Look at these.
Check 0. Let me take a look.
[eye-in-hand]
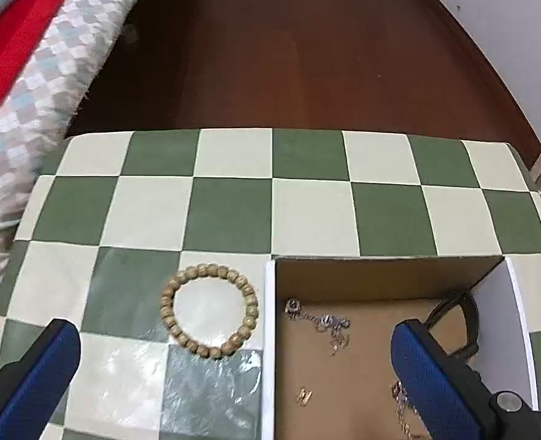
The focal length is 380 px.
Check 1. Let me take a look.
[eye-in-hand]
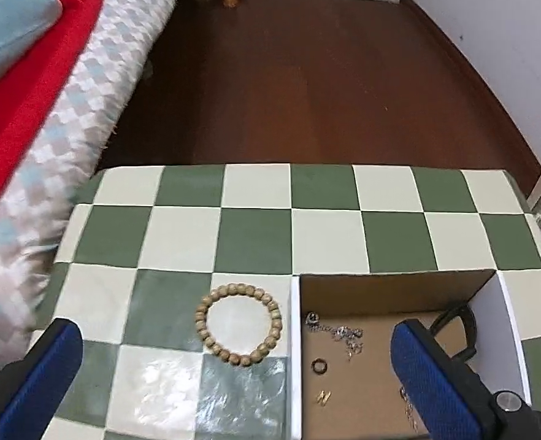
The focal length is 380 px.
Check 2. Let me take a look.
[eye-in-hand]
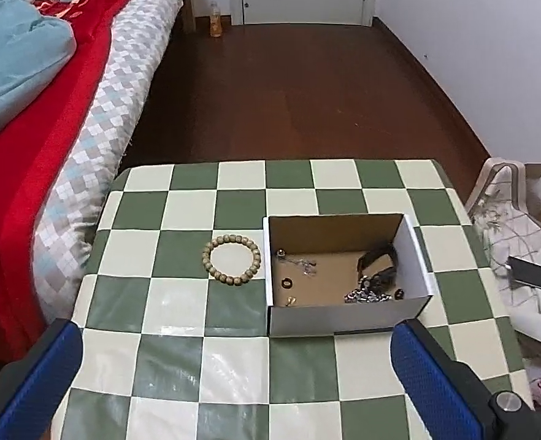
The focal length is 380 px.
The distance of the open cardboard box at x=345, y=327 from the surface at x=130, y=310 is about 25.9 cm.
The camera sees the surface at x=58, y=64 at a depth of 74.1 cm.
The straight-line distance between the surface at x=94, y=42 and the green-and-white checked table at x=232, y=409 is 96.7 cm.
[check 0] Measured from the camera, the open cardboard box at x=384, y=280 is 25.8 cm away.
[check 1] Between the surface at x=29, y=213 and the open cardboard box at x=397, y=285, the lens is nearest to the open cardboard box at x=397, y=285.
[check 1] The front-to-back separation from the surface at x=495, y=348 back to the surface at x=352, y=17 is 149.3 cm.
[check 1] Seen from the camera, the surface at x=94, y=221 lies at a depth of 38.5 cm.
